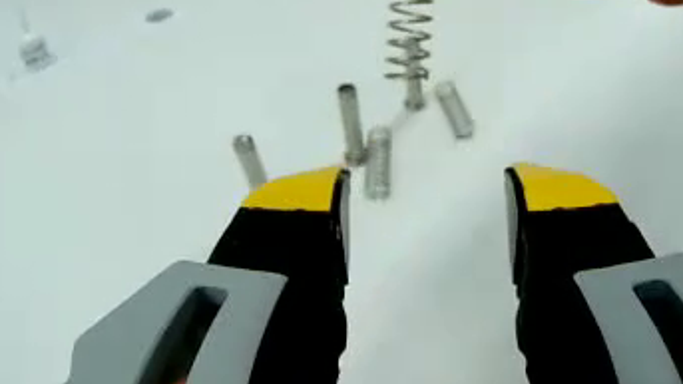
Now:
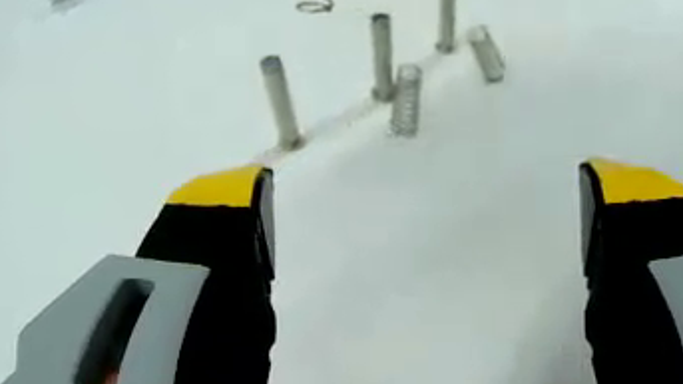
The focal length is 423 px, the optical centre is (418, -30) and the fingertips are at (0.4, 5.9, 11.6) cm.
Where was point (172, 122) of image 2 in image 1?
[153, 190]
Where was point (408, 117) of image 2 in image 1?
[380, 180]
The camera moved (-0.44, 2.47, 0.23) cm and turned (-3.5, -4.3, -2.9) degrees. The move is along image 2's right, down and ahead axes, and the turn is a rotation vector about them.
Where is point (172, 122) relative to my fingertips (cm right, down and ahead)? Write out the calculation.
Same point in image 1: (153, 190)
Lens distortion: too large to triangulate
Estimated depth ≈ 22.5 cm
Right of the camera ≈ -15.8 cm
Down from the camera ≈ 9.7 cm
Offset = (right, down, depth) - fingertips = (-15.8, 9.7, 22.5) - (0.4, 5.9, 11.6) = (-16.2, 3.8, 10.9) cm
If I closed now, would that point be between the fingertips? no
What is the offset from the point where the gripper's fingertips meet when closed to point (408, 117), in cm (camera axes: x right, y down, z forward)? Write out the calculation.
Same point in image 1: (380, 180)
Lens distortion: too large to triangulate
Estimated depth ≈ 23.7 cm
Right of the camera ≈ -0.6 cm
Down from the camera ≈ 8.6 cm
Offset = (right, down, depth) - fingertips = (-0.6, 8.6, 23.7) - (0.4, 5.9, 11.6) = (-1.0, 2.7, 12.1) cm
If I closed now, would that point be between the fingertips? no
